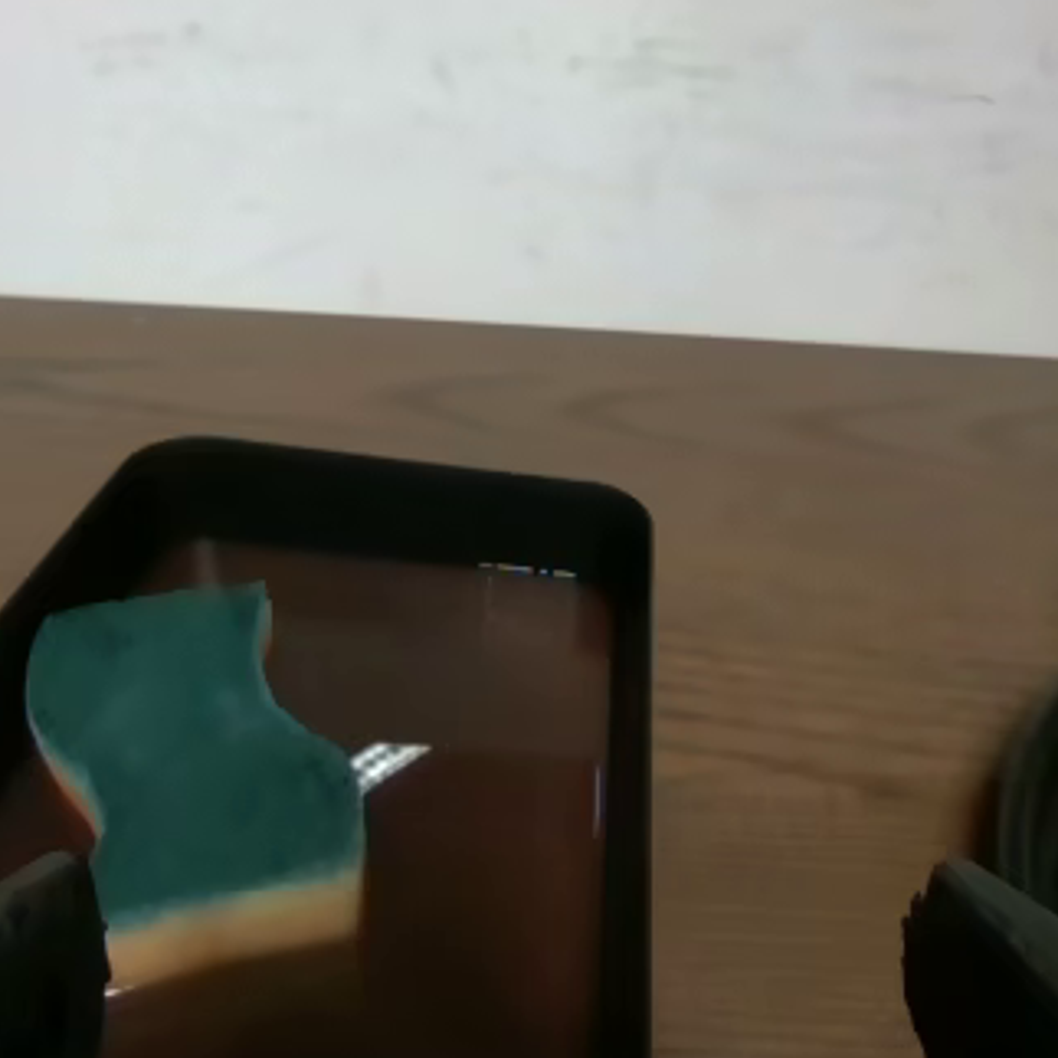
Input: Is the pixel column number of the sponge lower than that of the image's centre column?
Output: Yes.
Input: Which side of centre would the sponge appear on in a copy of this photo wrongly mirrored left-to-right twice, right or left?
Output: Left.
